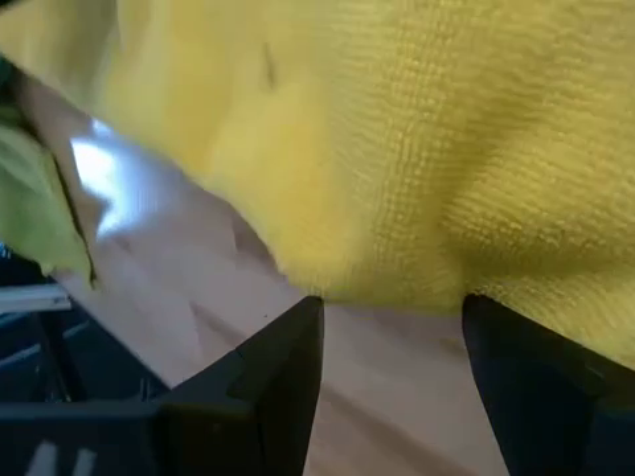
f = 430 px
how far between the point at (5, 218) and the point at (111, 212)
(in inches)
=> 8.6 inches.
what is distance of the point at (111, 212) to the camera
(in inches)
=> 9.8 inches.
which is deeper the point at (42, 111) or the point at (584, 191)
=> The point at (42, 111).
